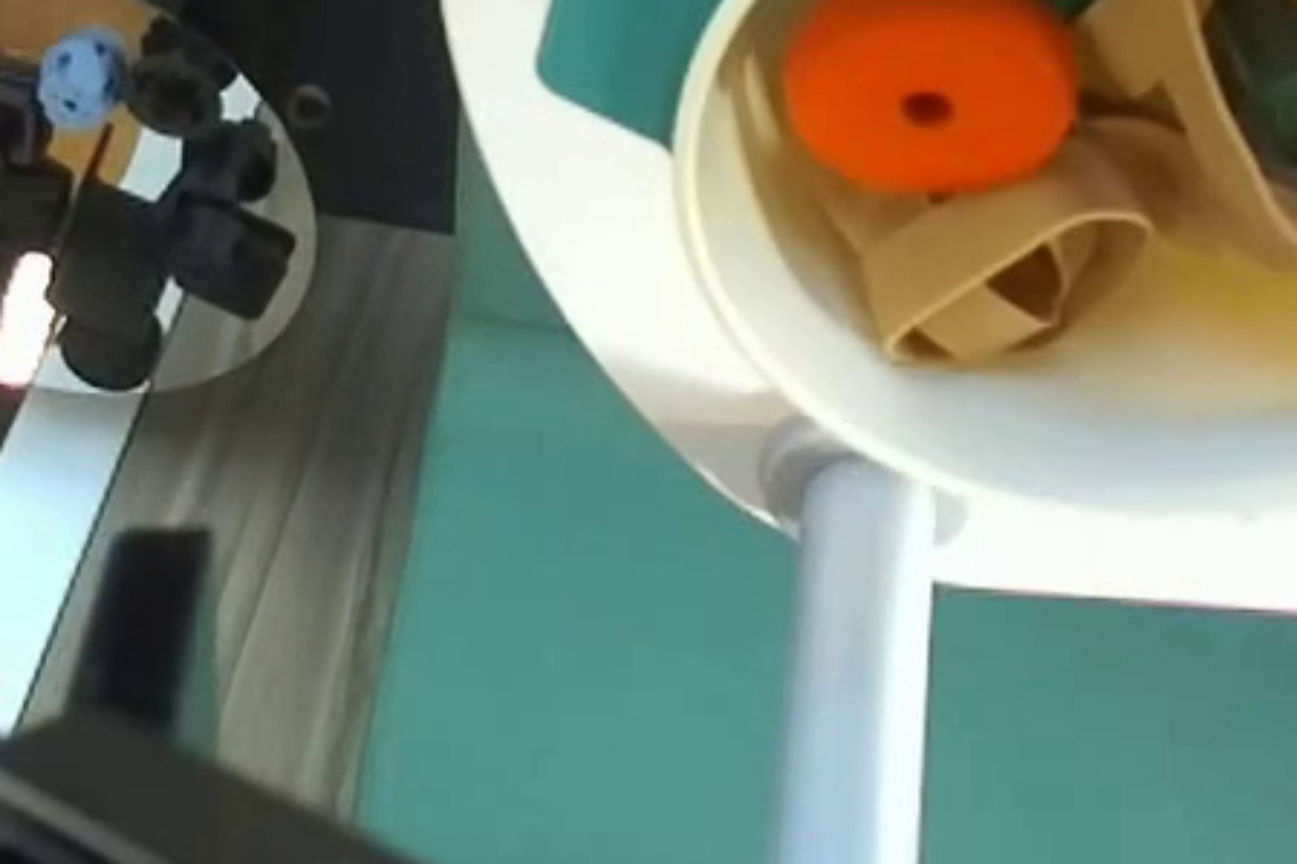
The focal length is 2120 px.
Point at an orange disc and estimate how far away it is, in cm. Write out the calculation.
Position in the image: (934, 76)
Endpoints: (775, 79), (1078, 79)
Apparent size = 1078 - 775 = 303 px
Physical size ~ 3.7 cm
Distance = focal length * physical size / apparent size = 2120 * 3.7 / 303 = 25.9 cm
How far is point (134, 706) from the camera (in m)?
0.124
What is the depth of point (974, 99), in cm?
26.7
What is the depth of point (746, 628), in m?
1.393
